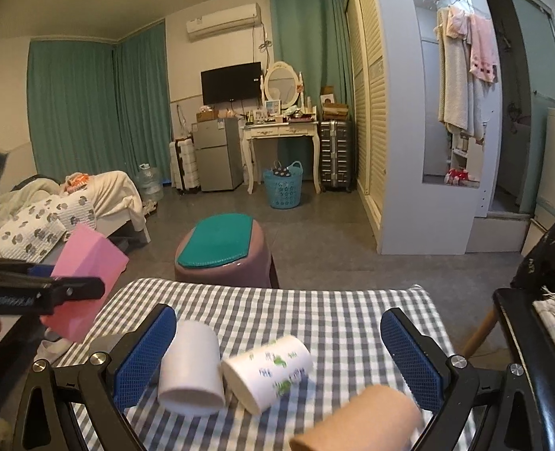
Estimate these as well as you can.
Input: Which of these is closer to the viewer: pixel x=238, y=48 or pixel x=68, y=257?
Output: pixel x=68, y=257
Input: Distance of pixel x=377, y=275 from the lens, in inches? Round it.
Output: about 47 in
Input: distance from camera to pixel x=342, y=148, in inches? Round it.
Output: about 86 in
Input: In this picture, how far from the camera is pixel x=388, y=90, in inches? Round it.
Output: about 38 in
Input: Between pixel x=388, y=90 and pixel x=68, y=257, how far is it, in inches? Round it.
Output: about 50 in
Input: How far off is pixel x=484, y=278 from whoever took this picture, in inches? Round it.
Output: about 39 in
Input: If you measured straight from pixel x=484, y=278 to pixel x=330, y=123 with a ruler, what would you get, in inches? Round it.
Output: about 70 in
Input: Camera distance of pixel x=330, y=123, in inches? Round it.
Output: about 82 in
